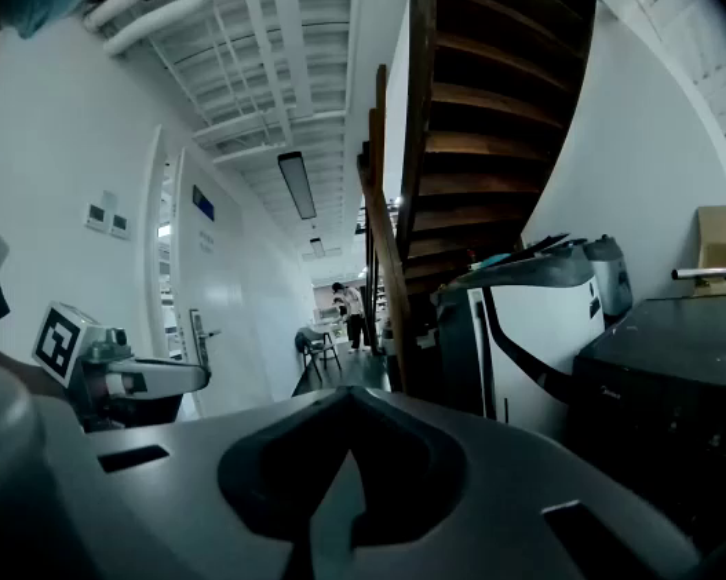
The range from the camera to point column 356, row 117 is 1.27 metres.
The range from the camera to point column 340, row 142 is 1.76 metres.
The range from the camera to point column 305, row 150 is 1.76 metres.
The range from the camera to point column 413, row 171 is 1.08 metres.
The range from the camera to point column 401, row 233 is 1.52 metres.
The range from the camera to point column 219, row 215 is 1.21 metres.
